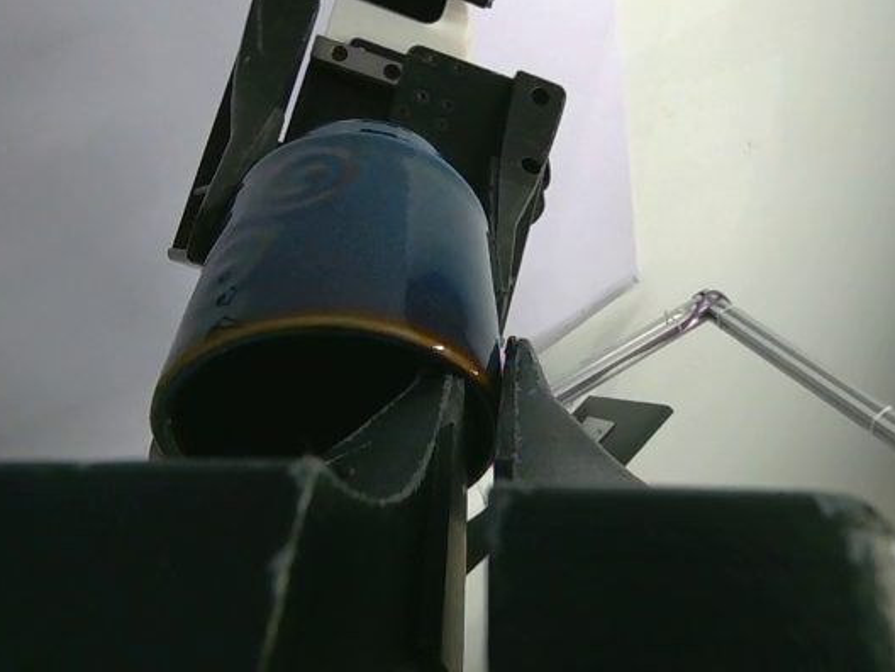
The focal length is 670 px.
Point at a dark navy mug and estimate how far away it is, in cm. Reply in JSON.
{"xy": [346, 280], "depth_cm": 11.3}
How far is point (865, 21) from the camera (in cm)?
111.2
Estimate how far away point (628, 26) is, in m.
0.86
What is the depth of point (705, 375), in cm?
129.4
